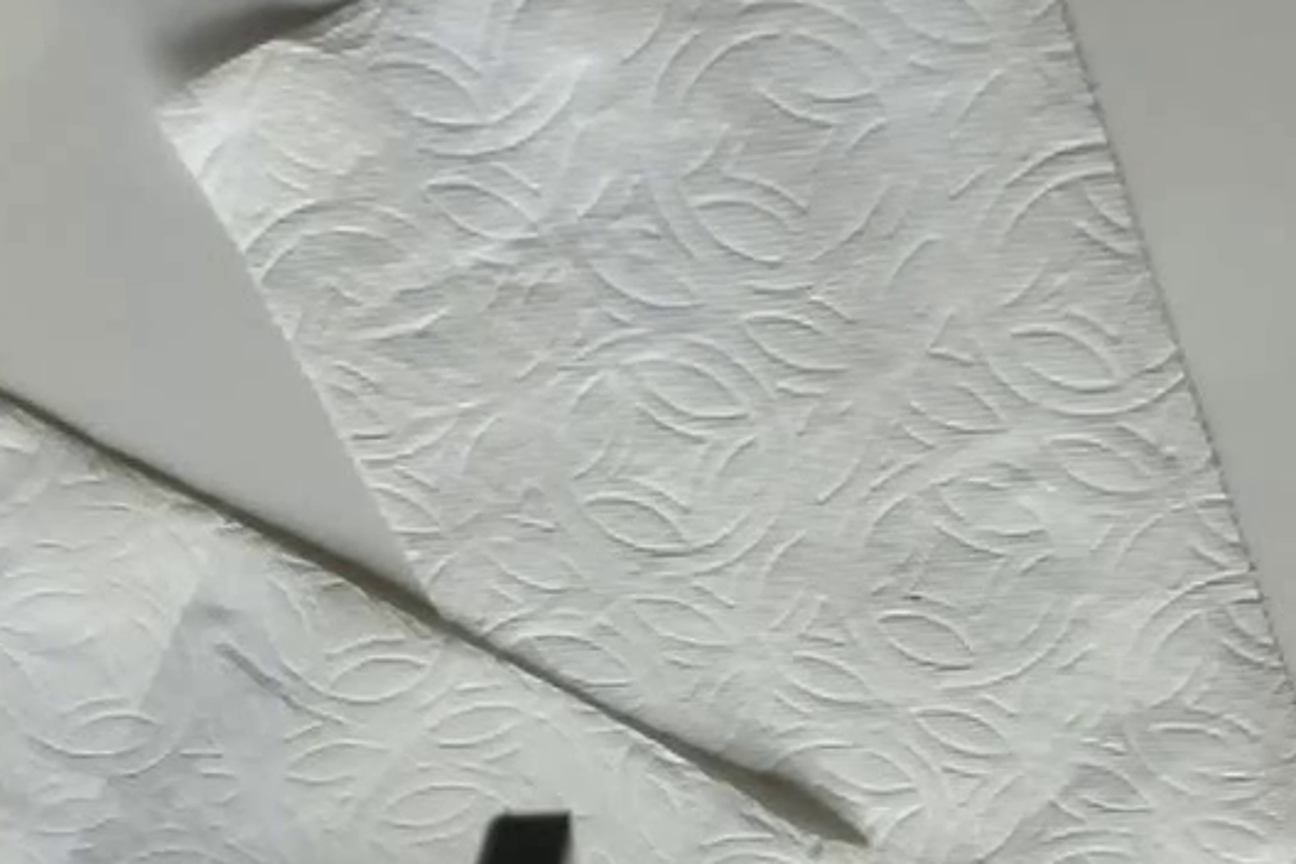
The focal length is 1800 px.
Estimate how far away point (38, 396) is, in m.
0.422
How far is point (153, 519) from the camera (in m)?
0.433
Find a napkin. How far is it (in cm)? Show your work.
Location: (666, 192)
Edge pixels: (405, 549), (1159, 296)
Size in the image = sqrt((1159 - 405)**2 + (549 - 296)**2) = 795 px
Physical size ~ 18.4 cm
Distance = focal length * physical size / size in the image = 1800 * 18.4 / 795 = 41.7 cm
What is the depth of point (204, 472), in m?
0.429
